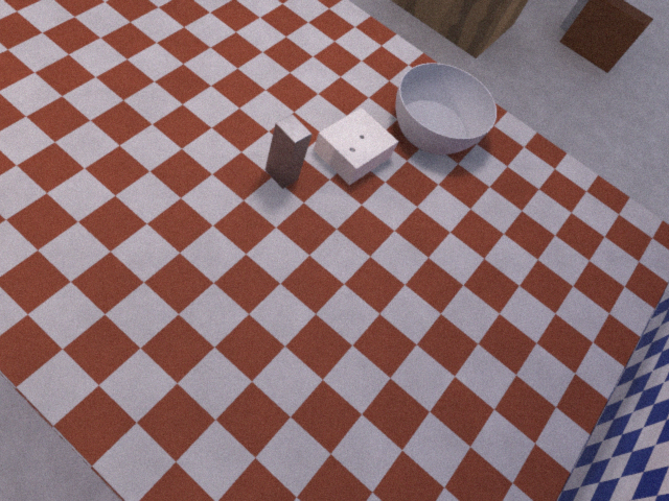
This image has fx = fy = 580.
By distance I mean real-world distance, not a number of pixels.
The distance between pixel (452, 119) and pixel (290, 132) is 329 millimetres.
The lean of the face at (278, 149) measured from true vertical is 0 degrees.
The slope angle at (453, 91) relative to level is 68 degrees.
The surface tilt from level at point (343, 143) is 1 degree.
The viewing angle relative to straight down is 33 degrees.
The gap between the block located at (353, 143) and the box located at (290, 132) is 55 millimetres.
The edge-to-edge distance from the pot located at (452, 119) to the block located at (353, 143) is 31 millimetres.
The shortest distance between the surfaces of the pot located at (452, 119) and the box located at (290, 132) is 176 millimetres.
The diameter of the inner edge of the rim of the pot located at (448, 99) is 146 millimetres.
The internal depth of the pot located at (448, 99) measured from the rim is 58 millimetres.
